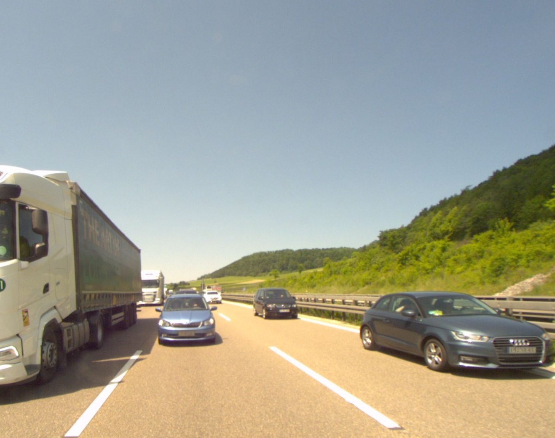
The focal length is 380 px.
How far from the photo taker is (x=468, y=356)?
697 cm

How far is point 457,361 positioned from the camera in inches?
276

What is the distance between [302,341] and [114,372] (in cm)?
664

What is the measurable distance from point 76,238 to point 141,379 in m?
3.51

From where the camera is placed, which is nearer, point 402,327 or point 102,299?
point 402,327

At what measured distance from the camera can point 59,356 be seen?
6.04m

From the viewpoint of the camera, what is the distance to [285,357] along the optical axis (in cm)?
921

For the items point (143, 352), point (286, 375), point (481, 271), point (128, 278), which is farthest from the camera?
point (481, 271)

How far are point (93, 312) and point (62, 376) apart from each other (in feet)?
8.14

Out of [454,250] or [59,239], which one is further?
[454,250]

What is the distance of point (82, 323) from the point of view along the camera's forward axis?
8.85 m

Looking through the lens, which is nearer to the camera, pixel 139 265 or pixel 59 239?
pixel 59 239

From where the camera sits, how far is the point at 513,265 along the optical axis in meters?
46.3

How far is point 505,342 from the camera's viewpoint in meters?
7.16

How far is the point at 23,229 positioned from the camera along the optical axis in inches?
213

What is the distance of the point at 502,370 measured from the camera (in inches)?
275

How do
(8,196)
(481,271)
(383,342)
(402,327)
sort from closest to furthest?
1. (8,196)
2. (402,327)
3. (383,342)
4. (481,271)

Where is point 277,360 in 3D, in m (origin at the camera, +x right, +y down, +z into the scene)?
(-0.02, 3.25, 8.71)

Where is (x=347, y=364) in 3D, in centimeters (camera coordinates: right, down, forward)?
(144, 313, 840)

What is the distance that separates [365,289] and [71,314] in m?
65.7

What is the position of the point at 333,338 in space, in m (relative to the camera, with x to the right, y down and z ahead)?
(1.69, 3.88, 12.67)

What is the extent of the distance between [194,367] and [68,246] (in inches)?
146

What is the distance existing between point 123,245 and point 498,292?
38826 millimetres
